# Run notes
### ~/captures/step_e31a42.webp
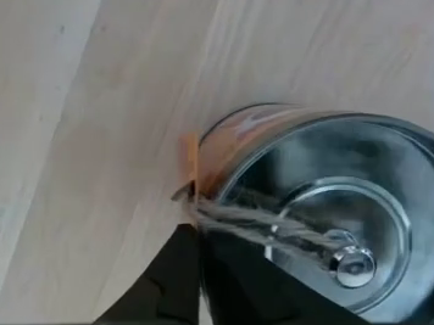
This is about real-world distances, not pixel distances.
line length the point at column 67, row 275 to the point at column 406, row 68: 6.9 inches
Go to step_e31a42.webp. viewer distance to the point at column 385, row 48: 6.9 inches
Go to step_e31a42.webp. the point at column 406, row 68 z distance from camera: 7.0 inches
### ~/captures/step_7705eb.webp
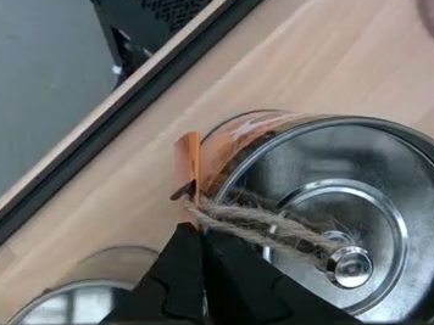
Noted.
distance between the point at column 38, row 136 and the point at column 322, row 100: 42.2 inches
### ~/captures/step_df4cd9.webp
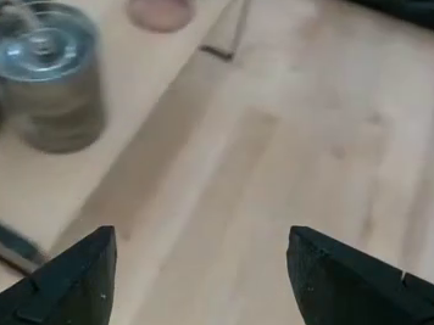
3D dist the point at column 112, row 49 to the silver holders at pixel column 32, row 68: 5.5 inches
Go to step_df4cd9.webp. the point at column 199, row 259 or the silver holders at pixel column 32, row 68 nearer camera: The silver holders at pixel column 32, row 68
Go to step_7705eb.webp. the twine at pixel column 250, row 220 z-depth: 4.8 inches
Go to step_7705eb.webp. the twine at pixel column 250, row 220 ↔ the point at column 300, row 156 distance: 1.1 inches
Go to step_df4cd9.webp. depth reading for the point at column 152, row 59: 14.8 inches
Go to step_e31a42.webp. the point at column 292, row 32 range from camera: 6.6 inches
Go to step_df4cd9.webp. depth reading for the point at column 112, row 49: 14.7 inches
